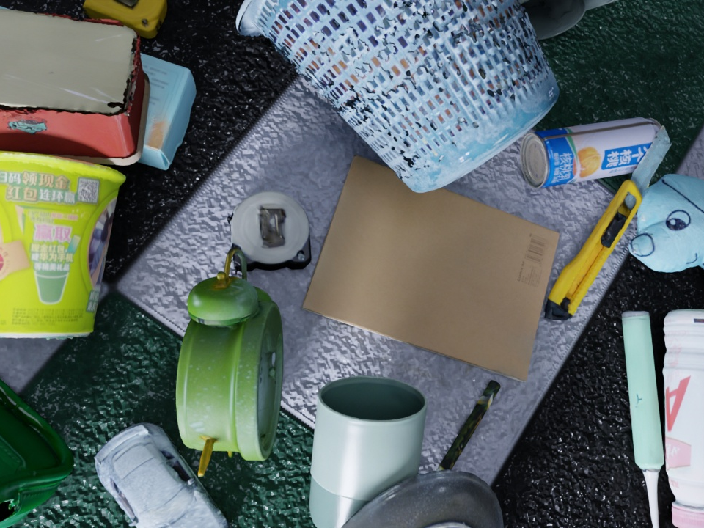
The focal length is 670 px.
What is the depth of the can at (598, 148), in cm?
65.1
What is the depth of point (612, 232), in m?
0.626
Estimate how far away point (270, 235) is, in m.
0.545
